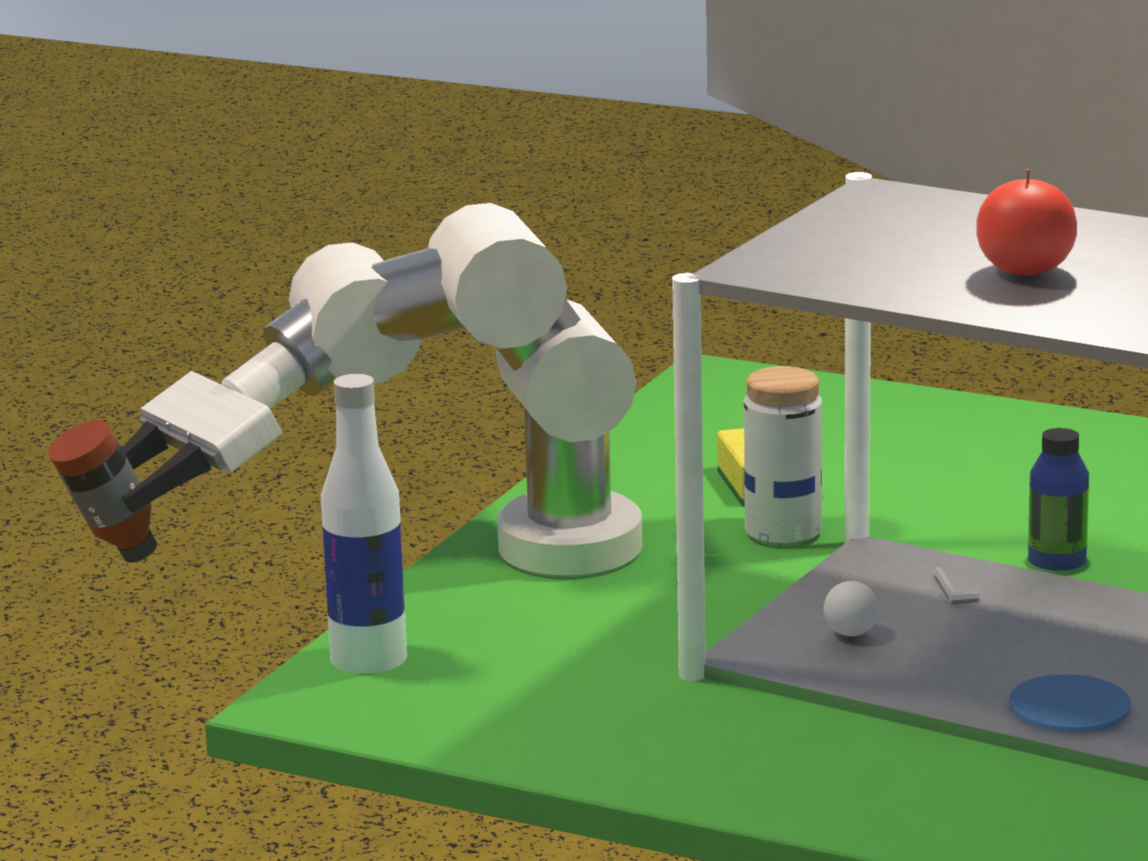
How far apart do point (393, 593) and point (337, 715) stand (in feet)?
0.365

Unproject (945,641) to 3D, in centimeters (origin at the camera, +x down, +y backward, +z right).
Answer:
(16.3, -256.8, 28.8)

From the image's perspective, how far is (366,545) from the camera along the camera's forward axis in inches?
99.53

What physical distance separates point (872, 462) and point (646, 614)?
14.81 inches

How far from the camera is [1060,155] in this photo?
6.313 m

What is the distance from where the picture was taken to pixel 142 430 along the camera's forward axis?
2696mm

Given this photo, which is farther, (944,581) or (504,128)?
(504,128)

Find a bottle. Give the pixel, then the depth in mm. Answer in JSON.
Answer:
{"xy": [103, 487], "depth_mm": 2614}

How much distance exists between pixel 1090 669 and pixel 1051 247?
0.343 meters

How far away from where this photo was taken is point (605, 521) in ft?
9.009

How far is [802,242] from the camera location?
250.2cm

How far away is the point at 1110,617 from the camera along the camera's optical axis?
102.42 inches

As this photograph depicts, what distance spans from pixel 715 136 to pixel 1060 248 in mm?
4854

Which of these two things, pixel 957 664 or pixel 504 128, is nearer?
pixel 957 664

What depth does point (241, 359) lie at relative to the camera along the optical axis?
19.583 feet

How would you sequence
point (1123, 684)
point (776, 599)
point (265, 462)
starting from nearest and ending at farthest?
point (1123, 684)
point (776, 599)
point (265, 462)

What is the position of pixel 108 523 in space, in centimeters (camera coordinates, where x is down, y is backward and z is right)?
(7.4, -263.1, -36.9)

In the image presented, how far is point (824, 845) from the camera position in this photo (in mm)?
2291
